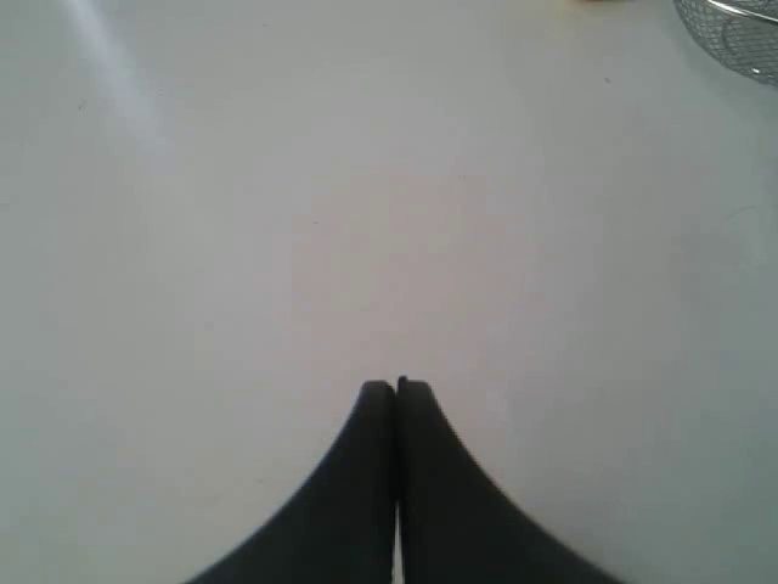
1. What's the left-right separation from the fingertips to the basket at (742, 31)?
0.203 m to the right
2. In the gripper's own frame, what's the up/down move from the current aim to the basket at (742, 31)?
0.076 m up
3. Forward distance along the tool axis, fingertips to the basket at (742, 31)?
0.273 m
